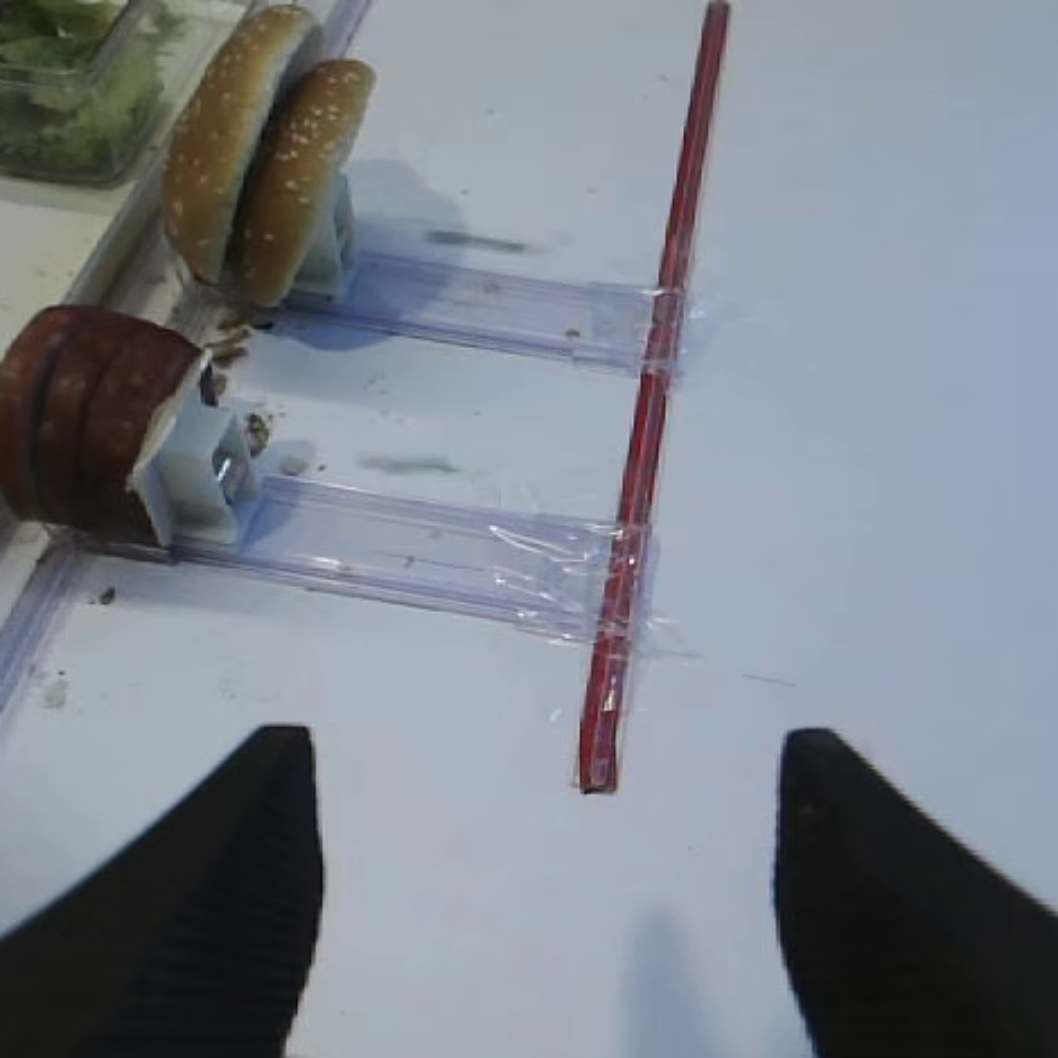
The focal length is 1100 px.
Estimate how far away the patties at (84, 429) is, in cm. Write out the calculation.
Real size ≈ 6.0 cm
Edge pixels: (62, 523), (113, 313)
Size in pixels = sqrt((113 - 62)^2 + (523 - 313)^2) = 216 px
Depth = focal length * real size / size in pixels = 1100 * 6.0 / 216 = 30.6 cm
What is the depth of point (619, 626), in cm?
32.8
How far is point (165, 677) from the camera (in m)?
0.311
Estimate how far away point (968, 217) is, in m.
0.444
